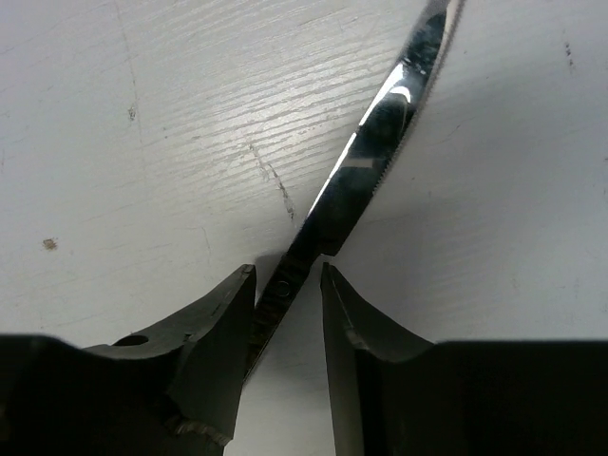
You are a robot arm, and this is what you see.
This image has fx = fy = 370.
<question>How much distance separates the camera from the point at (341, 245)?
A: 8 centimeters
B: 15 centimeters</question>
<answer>B</answer>
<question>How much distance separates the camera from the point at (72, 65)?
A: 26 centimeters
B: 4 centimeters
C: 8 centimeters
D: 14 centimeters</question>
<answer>D</answer>
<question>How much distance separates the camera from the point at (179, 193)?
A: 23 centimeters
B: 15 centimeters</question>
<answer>B</answer>
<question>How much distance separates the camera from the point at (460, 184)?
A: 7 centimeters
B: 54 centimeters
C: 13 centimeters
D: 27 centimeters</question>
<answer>C</answer>
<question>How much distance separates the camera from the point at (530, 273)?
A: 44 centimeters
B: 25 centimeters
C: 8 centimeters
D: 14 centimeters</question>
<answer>D</answer>
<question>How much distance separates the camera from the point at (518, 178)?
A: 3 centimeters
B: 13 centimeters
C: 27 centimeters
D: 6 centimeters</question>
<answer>B</answer>
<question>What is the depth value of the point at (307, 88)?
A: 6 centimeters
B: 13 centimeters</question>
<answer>B</answer>
